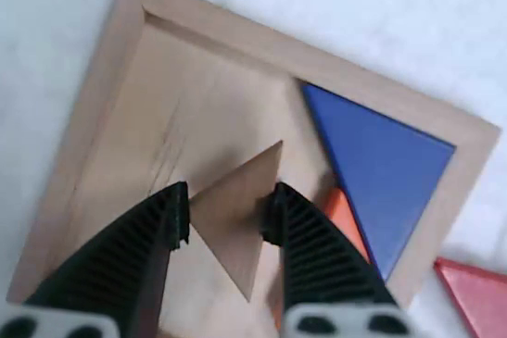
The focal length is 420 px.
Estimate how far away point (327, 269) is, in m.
0.09
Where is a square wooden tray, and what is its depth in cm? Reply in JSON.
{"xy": [93, 106], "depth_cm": 13.9}
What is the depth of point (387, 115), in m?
0.13
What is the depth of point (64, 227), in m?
0.14
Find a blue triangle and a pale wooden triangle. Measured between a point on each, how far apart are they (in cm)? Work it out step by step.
Blue triangle: pixel (375, 172), depth ≈ 12.9 cm
Pale wooden triangle: pixel (242, 256), depth ≈ 11.8 cm
Gap across the image ≈ 4.7 cm
Depth gap = 12.9 − 11.8 = 1.1 cm
Straight-line distance = √(gap across the image² + depth gap²) = √(4.7² + 1.1²) = 4.8 cm
